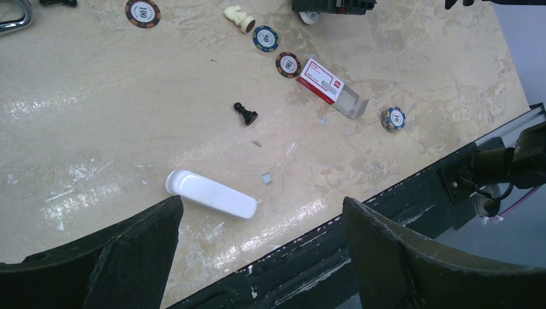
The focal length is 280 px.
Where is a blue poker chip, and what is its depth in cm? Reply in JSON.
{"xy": [264, 35], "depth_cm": 39.7}
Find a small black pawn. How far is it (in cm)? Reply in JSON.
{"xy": [249, 115], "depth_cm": 36.0}
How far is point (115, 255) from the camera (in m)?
0.084
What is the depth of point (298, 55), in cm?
41.9
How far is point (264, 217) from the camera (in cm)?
36.7
